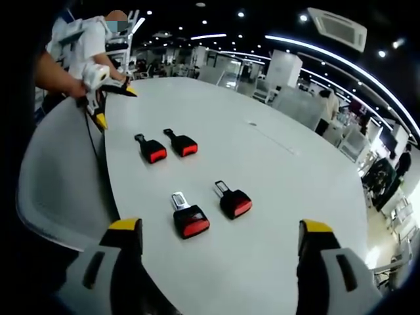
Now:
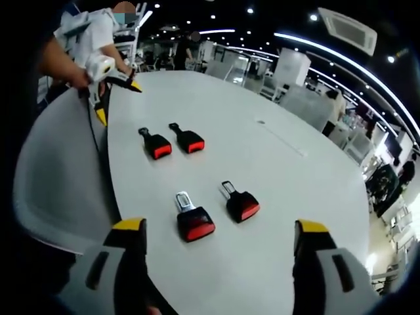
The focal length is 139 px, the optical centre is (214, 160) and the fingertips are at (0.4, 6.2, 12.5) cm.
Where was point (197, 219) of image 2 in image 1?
[193, 217]
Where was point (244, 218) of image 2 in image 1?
[237, 215]
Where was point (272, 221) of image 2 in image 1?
[266, 217]
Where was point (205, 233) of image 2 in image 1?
[201, 230]
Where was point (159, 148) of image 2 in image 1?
[155, 153]
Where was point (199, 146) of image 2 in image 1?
[193, 150]
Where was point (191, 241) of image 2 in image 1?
[187, 237]
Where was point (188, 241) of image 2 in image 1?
[184, 237]
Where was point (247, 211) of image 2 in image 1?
[240, 208]
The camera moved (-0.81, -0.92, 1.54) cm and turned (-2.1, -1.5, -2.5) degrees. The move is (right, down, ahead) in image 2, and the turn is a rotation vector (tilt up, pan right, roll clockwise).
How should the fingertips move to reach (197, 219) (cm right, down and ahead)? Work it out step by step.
Same point in image 1: (193, 217)
Lens distortion: small
With the camera's turn undone = (193, 217) rotated by (2.1, 1.5, 2.5) degrees = (195, 210)
Shift in y = 210 - 219 = -9 px, too small to triangulate
Depth by eye: about 19.6 cm
Right of the camera: about -2.5 cm
Down from the camera: about 8.9 cm
From the fingertips = (right, down, depth) - fingertips = (-2.5, 8.9, 19.6) - (0.4, 6.2, 12.5) = (-2.9, 2.7, 7.1) cm
Between the fingers? no
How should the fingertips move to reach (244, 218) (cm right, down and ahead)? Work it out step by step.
Same point in image 1: (237, 215)
Lens distortion: small
With the camera's turn undone = (237, 215) rotated by (2.1, 1.5, 2.5) degrees = (238, 210)
Shift in y = 210 - 218 = -8 px, too small to triangulate
Depth by eye: about 22.5 cm
Right of the camera: about 5.3 cm
Down from the camera: about 10.2 cm
From the fingertips = (right, down, depth) - fingertips = (5.3, 10.2, 22.5) - (0.4, 6.2, 12.5) = (4.9, 4.0, 10.0) cm
Between the fingers? no
